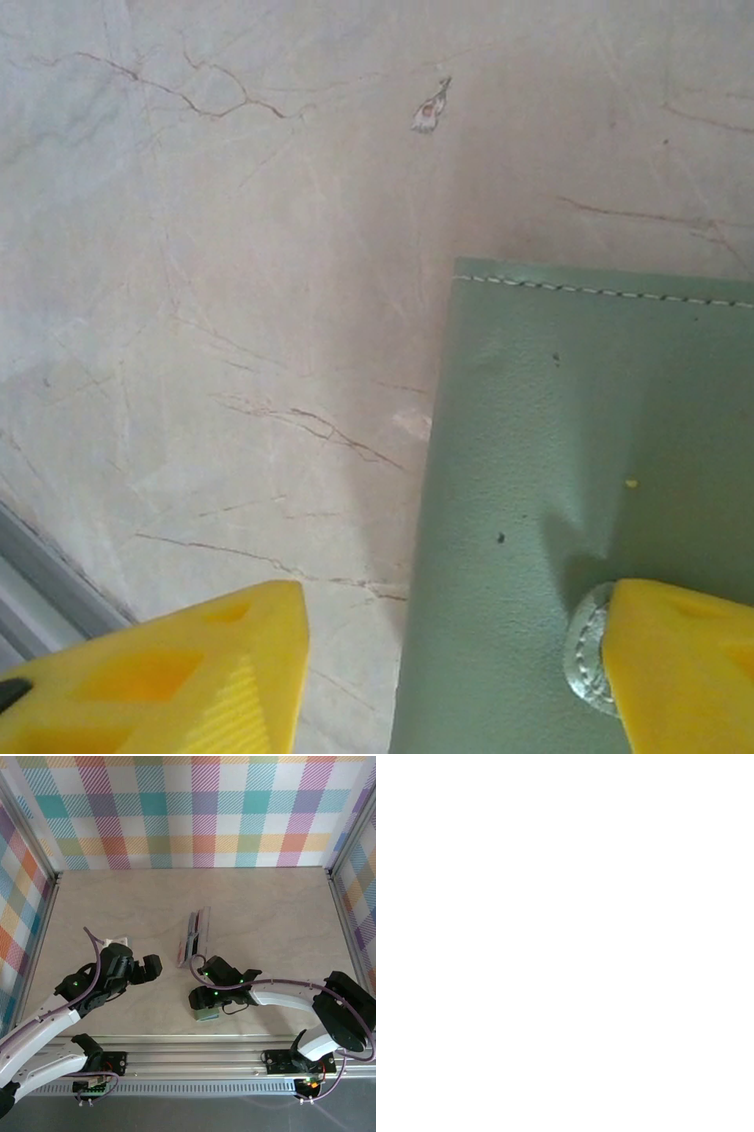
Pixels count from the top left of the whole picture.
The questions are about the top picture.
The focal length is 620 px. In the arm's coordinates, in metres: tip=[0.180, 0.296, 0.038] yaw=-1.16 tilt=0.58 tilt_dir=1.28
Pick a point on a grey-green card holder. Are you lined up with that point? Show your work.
Grey-green card holder: pixel (679, 456)
Going straight down, the gripper lands at: (485, 588)
Gap right in the picture ≈ 0.029 m
Gap up in the picture ≈ 0.024 m
Picture right, in the arm's axes = (cos(yaw), sin(yaw)) = (cos(-1.16), sin(-1.16)) = (0.399, -0.917)
Picture up, in the arm's axes = (-sin(yaw), cos(yaw)) = (0.917, 0.399)
Move = gap right · picture right + gap up · picture up = 0.029 · (0.399, -0.917) + 0.024 · (0.917, 0.399) = (0.034, -0.017) m
Target = tip + move = (0.180, 0.296) + (0.034, -0.017) = (0.214, 0.279) m
Distance to move = √(0.034² + (-0.017)²) = 0.038 m
Lined up (within 0.02 m)? 0.038 ≥ 0.02, so no
